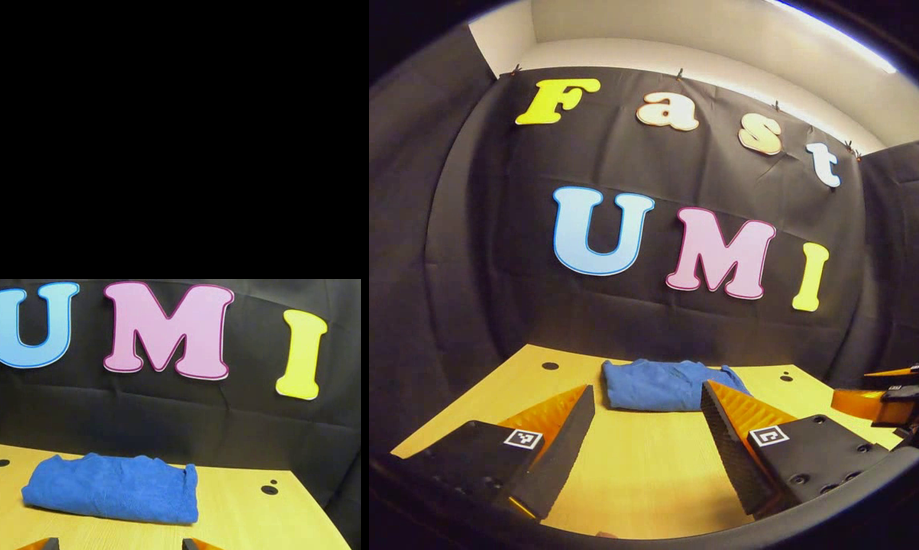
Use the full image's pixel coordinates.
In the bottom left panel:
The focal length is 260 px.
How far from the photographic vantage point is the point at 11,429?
0.778 meters

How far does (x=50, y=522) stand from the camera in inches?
17.46

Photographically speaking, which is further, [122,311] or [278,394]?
[278,394]

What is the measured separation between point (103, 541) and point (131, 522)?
9.0cm

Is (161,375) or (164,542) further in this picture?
(161,375)

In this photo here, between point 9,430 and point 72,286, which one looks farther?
point 9,430

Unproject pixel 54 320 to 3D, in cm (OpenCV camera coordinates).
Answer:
(-34.9, -32.4, 64.3)

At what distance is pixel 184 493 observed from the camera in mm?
619

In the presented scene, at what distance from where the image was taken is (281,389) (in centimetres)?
75.9

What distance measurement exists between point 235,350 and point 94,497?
58.1 cm

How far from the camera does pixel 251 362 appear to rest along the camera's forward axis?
0.725 metres

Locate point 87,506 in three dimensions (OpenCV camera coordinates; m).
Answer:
(-0.195, 0.227, 0.496)

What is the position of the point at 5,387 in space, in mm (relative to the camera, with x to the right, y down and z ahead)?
(-576, -119, 713)

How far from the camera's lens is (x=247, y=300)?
65.8 centimetres

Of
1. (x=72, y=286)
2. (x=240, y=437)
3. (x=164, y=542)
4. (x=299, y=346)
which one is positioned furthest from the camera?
(x=240, y=437)

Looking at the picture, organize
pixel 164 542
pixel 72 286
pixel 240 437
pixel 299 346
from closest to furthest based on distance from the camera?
pixel 164 542 → pixel 72 286 → pixel 299 346 → pixel 240 437

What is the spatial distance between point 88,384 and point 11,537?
0.532 m

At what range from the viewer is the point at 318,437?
32.68 inches

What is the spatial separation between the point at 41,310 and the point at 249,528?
0.870 metres

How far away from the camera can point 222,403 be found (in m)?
0.772

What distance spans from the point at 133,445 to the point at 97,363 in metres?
0.319

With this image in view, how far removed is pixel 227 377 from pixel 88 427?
47.0 cm

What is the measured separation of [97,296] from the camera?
630mm
